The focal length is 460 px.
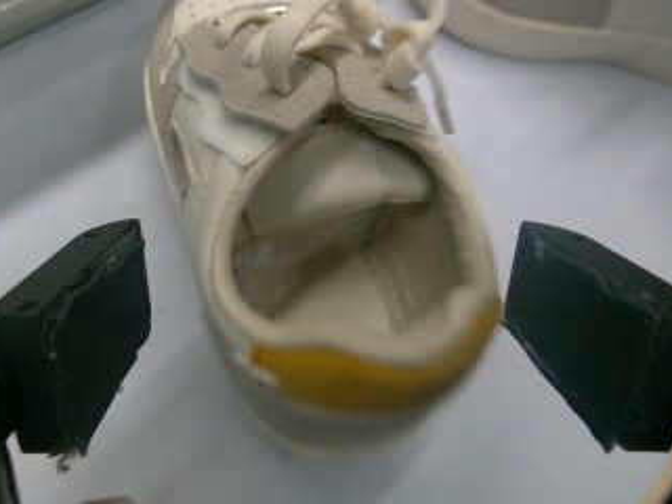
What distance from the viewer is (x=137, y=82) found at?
0.164 meters

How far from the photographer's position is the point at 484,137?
18.4cm

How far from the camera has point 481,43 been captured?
0.665 ft

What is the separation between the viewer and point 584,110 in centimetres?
19.9

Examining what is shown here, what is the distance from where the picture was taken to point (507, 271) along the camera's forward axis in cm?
16.4

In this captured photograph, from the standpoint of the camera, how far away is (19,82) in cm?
15.5

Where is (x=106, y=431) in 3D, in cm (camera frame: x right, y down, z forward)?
(-6.5, 5.1, 12.4)

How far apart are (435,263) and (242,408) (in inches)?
2.75

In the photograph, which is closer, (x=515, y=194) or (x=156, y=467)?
(x=156, y=467)

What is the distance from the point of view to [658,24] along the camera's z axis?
197mm

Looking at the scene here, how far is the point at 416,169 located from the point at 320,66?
34 millimetres

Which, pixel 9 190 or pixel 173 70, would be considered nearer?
pixel 173 70

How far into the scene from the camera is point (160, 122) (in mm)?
129

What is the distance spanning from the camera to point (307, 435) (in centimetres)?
13.3

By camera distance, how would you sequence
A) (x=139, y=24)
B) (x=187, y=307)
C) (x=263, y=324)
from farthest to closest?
(x=139, y=24)
(x=187, y=307)
(x=263, y=324)

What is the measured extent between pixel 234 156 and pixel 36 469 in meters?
0.102

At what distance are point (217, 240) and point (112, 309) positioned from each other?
23mm

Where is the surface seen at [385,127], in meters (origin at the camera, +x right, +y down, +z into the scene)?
(0.010, -0.026, 0.098)

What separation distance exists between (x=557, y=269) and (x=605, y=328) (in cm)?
1.4

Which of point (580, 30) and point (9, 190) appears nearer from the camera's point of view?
point (9, 190)

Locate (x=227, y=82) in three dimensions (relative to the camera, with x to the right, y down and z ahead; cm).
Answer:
(-2.5, -3.8, 10.1)

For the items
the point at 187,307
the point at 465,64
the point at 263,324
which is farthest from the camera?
the point at 465,64

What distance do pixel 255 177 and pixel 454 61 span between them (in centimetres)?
14.1
